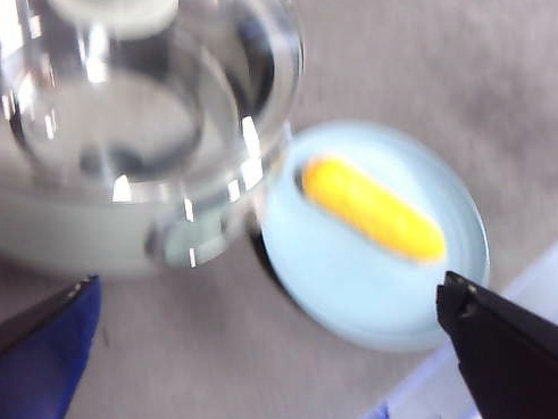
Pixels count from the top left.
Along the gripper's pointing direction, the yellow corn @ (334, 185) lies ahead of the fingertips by 0.281 metres.
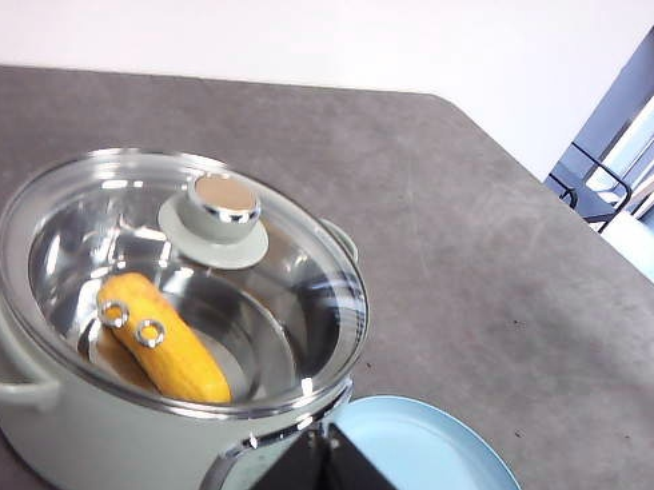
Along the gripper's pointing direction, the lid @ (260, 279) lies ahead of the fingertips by 0.360 metres.
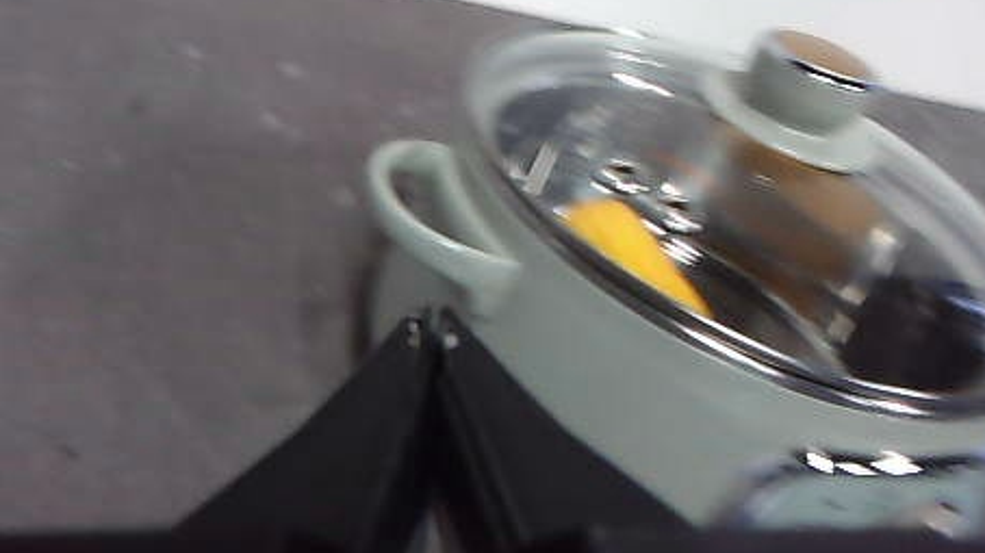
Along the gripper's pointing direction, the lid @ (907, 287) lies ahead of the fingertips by 0.264 metres.
